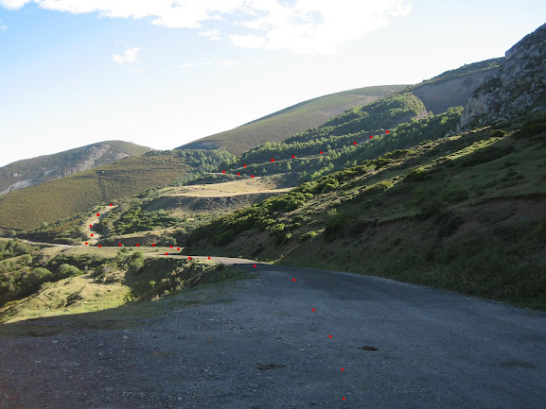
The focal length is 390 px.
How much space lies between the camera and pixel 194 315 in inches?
480

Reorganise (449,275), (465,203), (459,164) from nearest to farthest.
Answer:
(449,275) → (465,203) → (459,164)

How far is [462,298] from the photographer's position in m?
14.1

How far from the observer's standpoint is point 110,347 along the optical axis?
27.2 feet

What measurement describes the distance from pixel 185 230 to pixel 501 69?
6976cm

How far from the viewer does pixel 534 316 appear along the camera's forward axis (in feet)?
36.1

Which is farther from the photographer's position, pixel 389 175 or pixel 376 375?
pixel 389 175

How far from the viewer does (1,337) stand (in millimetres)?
8099

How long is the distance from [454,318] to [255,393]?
7.28 metres

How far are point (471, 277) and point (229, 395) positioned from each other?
1272 cm

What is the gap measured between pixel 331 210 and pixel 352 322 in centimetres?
2668

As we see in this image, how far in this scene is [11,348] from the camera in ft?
24.6

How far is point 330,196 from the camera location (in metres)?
46.9

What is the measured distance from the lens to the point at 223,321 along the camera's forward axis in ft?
37.3

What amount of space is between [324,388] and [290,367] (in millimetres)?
1127

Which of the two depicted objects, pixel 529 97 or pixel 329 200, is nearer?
pixel 329 200

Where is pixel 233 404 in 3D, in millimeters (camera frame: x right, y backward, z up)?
(-593, -5864, -2991)

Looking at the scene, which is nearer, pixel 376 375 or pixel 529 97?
pixel 376 375

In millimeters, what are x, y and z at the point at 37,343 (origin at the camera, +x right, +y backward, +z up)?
(-4796, -7967, -2833)

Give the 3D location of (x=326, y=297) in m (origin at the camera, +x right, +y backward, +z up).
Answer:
(2.11, -15.42, -3.63)

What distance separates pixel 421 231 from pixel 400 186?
43.9 ft

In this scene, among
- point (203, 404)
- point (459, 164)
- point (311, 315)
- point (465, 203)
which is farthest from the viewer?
point (459, 164)

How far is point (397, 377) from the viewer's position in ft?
22.9
